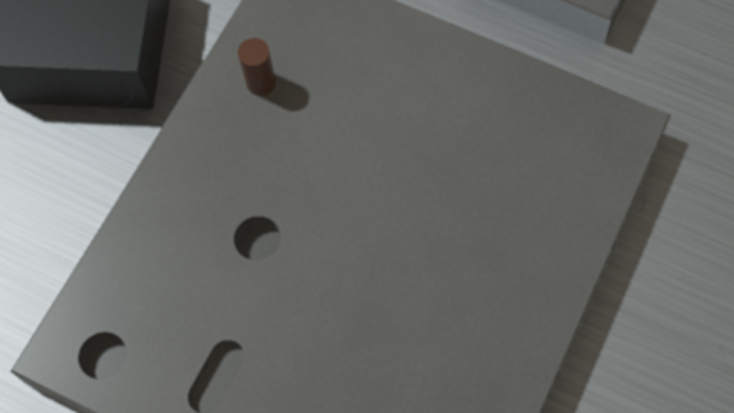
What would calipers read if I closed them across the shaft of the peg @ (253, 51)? 0.7 centimeters
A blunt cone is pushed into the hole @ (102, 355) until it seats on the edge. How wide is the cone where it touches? 1.0 centimeters
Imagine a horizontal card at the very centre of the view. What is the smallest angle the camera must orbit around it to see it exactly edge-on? 69°
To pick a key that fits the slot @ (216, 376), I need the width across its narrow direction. 0.7 centimeters
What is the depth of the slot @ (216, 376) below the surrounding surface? 0.4 centimeters
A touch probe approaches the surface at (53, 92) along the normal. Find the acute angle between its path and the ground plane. 0°
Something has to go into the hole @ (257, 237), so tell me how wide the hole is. 1.0 centimeters
